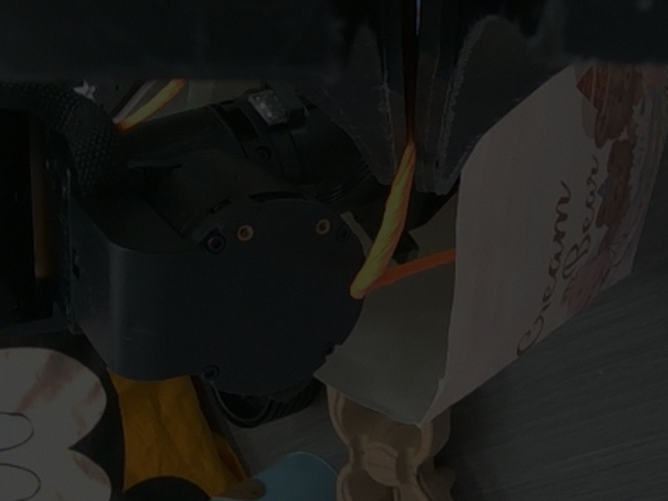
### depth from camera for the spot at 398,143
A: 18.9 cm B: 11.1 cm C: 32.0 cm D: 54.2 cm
B

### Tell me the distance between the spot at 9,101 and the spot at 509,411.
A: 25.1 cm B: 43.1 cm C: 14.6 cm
B

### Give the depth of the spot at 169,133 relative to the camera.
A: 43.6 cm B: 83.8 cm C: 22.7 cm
C

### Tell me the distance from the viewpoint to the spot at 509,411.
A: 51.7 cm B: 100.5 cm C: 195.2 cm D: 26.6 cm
A

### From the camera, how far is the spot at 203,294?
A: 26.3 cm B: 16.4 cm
B

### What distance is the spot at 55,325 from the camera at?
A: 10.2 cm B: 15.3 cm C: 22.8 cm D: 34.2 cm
C

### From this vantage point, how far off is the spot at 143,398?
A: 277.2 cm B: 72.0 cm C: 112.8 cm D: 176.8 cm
B

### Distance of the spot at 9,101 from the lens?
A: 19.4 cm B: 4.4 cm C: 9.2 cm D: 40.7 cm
A

